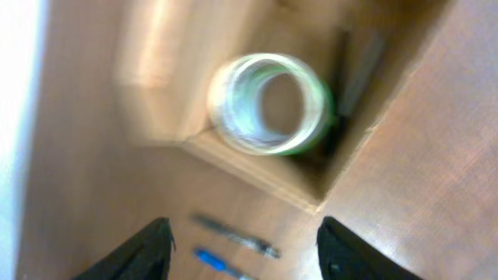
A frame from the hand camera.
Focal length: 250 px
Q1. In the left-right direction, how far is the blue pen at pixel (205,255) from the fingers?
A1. 7.1 cm left

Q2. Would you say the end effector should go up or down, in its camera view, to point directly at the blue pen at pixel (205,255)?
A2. Down

